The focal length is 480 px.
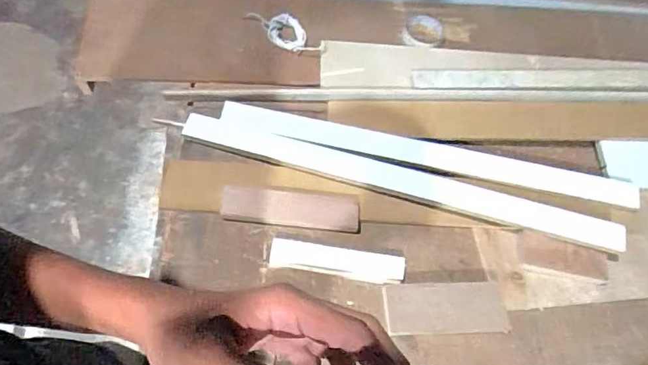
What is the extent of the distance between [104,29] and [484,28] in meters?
0.75

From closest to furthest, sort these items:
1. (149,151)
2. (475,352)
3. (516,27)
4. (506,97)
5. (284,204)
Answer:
(475,352) < (284,204) < (506,97) < (516,27) < (149,151)

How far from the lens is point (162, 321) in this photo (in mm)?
274

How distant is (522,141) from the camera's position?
86.4cm

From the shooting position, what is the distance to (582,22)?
0.99 m

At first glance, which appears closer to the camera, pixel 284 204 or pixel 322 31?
pixel 284 204

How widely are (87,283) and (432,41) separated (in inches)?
32.60

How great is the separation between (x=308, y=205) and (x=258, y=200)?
80mm

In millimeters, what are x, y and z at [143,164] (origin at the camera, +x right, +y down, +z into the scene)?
(-624, -61, 1662)

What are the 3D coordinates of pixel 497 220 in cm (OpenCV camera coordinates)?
(27.8, 6.1, 77.8)

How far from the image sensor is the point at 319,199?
78.1 centimetres

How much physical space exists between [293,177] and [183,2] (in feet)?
1.48

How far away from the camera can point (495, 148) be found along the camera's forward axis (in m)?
0.87

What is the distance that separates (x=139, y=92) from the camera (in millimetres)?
1730

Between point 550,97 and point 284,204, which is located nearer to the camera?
point 284,204

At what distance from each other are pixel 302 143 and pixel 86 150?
116.1 cm

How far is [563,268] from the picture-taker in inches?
29.61

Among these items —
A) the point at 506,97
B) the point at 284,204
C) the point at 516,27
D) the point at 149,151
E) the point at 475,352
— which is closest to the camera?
the point at 475,352

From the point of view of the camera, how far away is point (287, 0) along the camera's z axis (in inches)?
39.45

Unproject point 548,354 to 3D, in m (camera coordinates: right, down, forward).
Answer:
(0.327, 0.250, 0.702)

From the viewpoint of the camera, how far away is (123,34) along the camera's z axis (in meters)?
0.94

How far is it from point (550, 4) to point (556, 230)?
0.52 m

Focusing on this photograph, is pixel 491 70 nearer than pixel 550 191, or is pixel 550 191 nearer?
pixel 550 191
